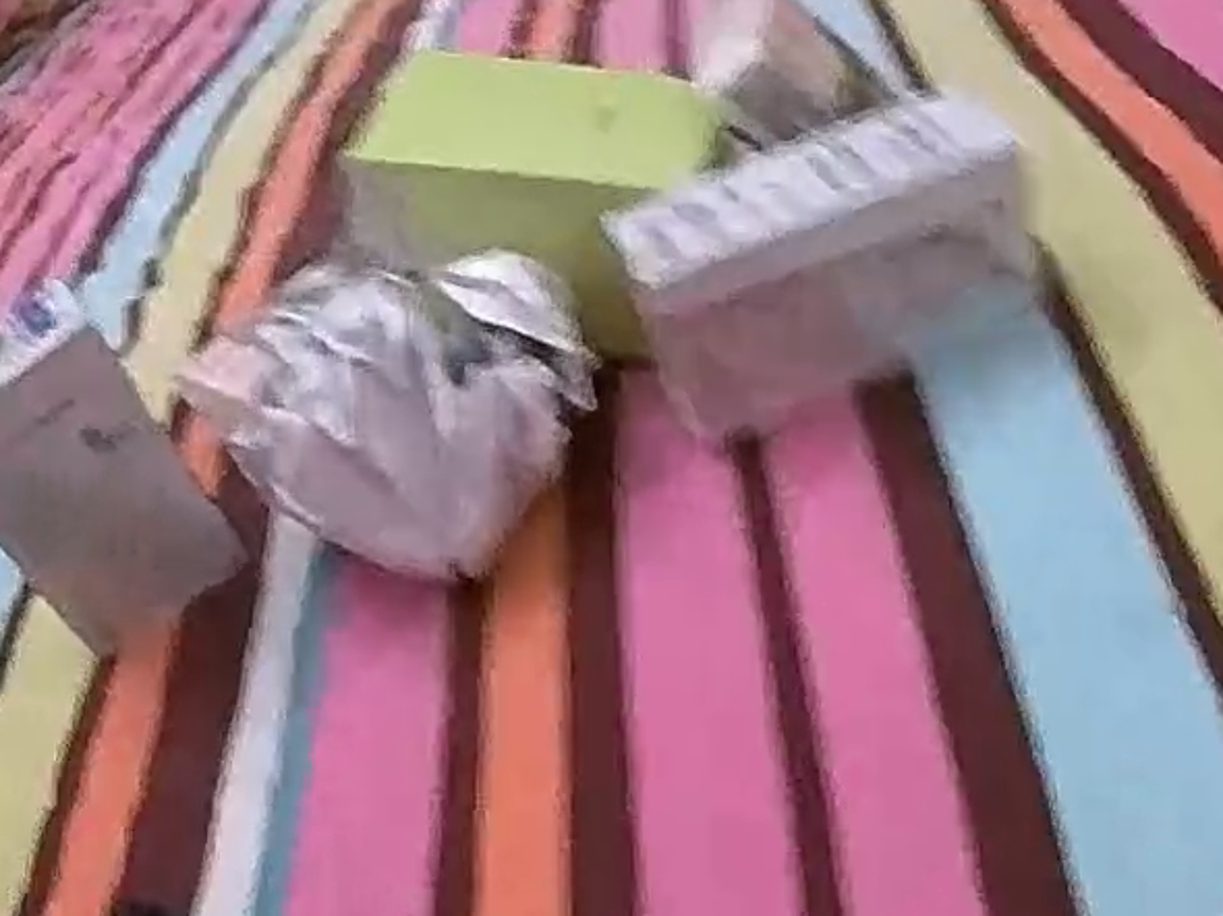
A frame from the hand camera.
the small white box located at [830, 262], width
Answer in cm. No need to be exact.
5
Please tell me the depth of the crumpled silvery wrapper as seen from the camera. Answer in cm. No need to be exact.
24
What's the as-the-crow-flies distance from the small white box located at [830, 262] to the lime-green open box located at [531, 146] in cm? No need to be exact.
8
